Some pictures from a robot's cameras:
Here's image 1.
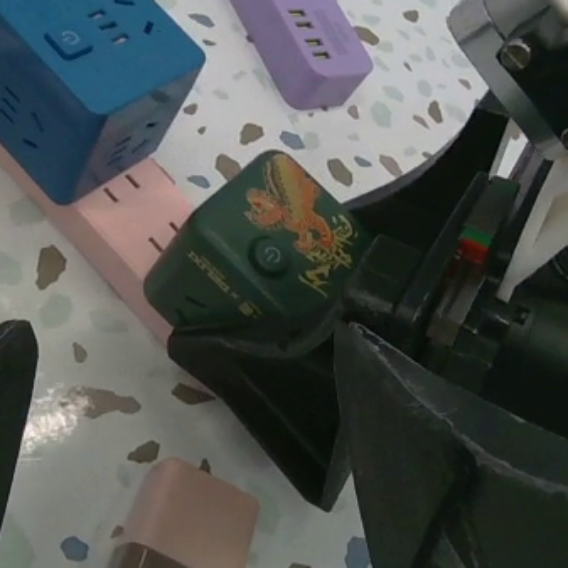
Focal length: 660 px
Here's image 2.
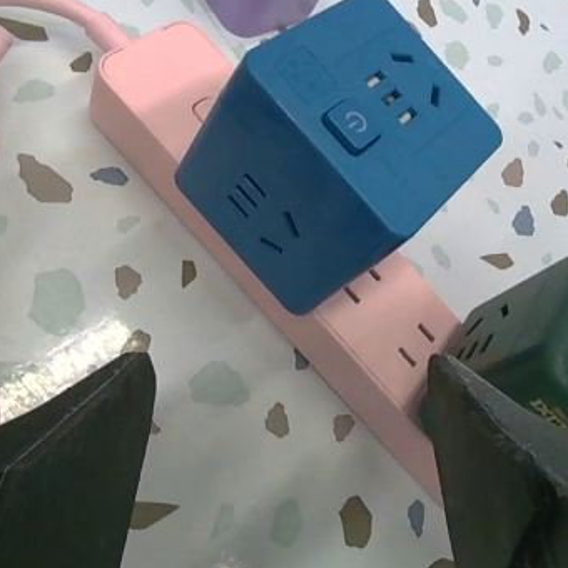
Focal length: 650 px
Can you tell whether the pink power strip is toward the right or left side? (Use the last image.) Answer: right
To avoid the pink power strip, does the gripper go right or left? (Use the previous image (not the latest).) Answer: right
